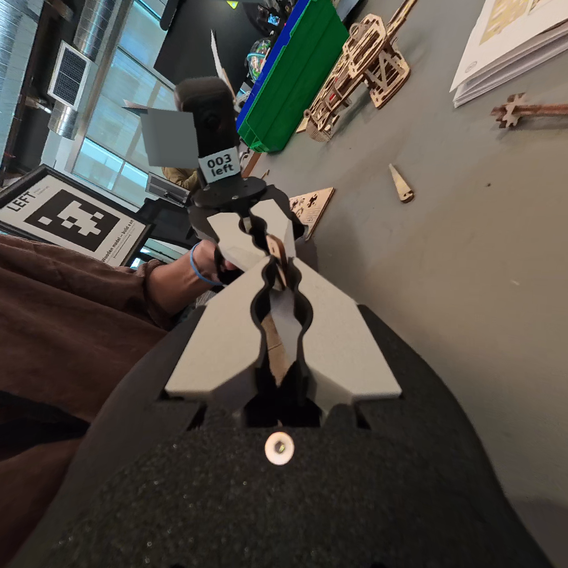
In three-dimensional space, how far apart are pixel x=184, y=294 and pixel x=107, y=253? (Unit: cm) 46.0
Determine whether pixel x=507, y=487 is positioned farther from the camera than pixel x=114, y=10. No
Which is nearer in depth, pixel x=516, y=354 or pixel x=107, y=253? pixel x=516, y=354
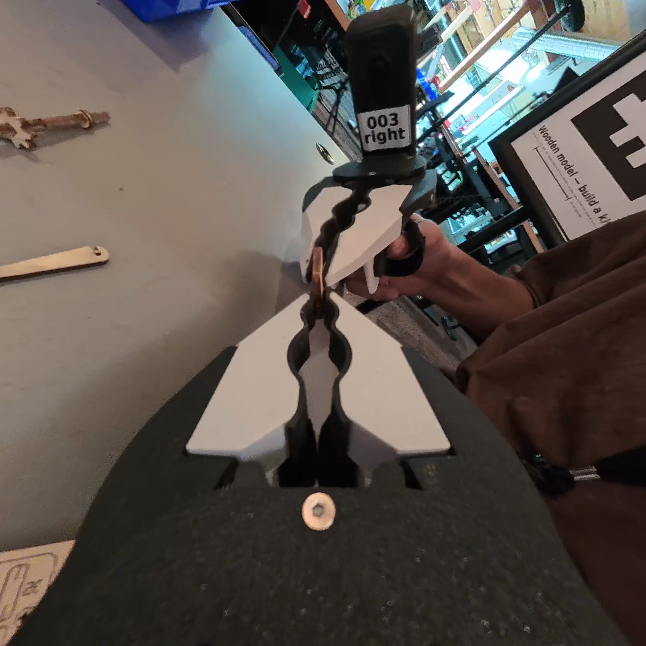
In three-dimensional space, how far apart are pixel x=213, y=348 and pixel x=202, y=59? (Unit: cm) 30.2
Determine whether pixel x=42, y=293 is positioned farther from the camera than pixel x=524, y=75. No
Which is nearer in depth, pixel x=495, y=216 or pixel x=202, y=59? pixel x=202, y=59
